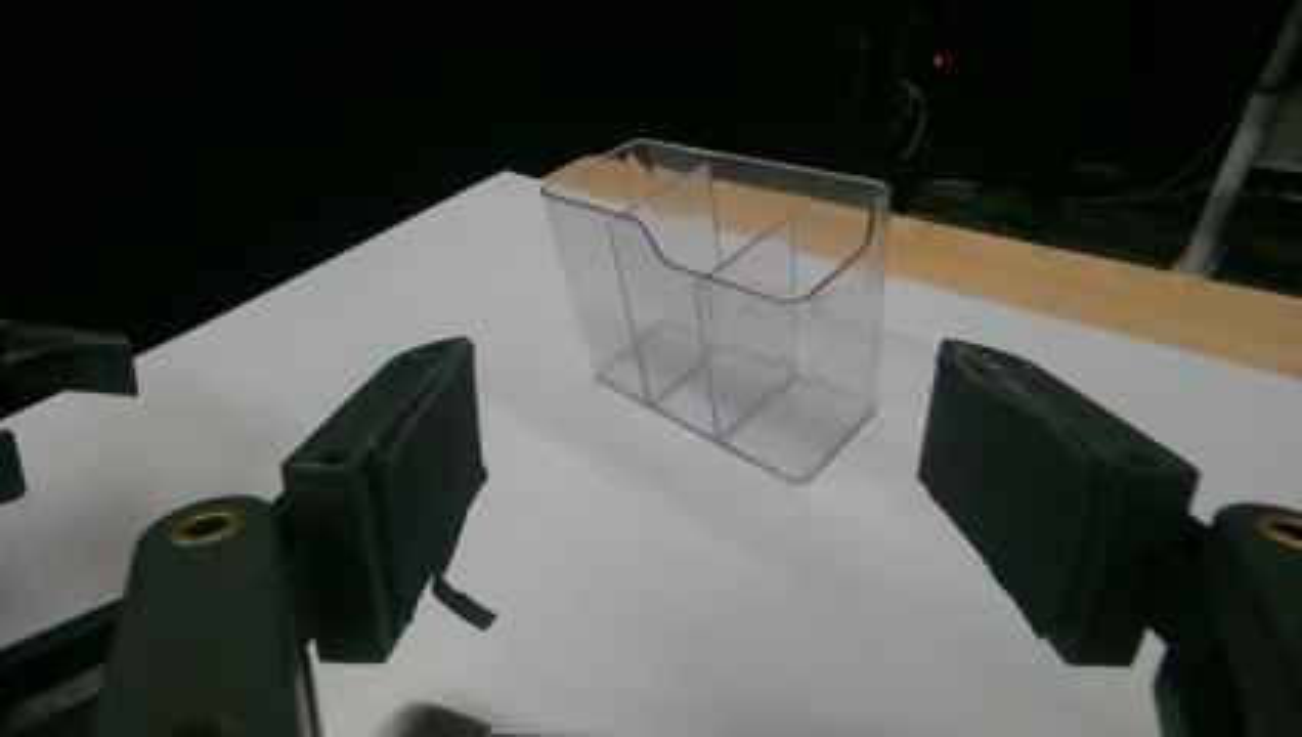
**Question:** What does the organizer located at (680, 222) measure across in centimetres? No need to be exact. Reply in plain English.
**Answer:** Roughly 13 centimetres.

